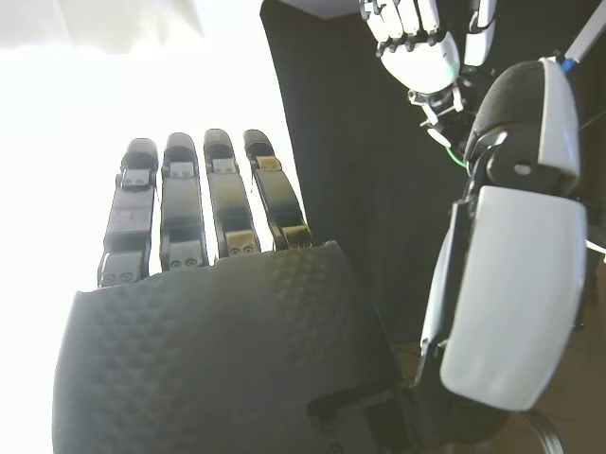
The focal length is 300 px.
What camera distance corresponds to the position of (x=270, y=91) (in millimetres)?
539

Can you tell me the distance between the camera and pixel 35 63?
0.300 metres

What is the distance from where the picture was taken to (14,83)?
290mm

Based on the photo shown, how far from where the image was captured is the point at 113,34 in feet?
1.157

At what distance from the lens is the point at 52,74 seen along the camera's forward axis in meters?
0.314

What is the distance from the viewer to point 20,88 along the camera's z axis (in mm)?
294

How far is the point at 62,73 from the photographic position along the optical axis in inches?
12.62

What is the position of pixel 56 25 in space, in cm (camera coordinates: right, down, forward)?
(-27.5, -24.3, 30.9)

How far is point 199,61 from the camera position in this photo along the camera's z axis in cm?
44.1

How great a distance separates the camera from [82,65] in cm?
33.5
